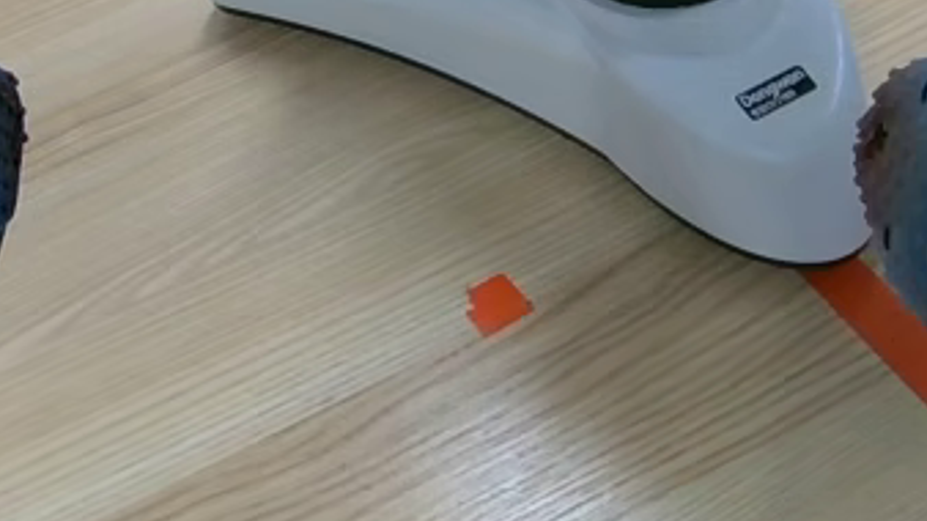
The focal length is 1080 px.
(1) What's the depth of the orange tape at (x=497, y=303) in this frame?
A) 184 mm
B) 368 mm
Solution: B) 368 mm
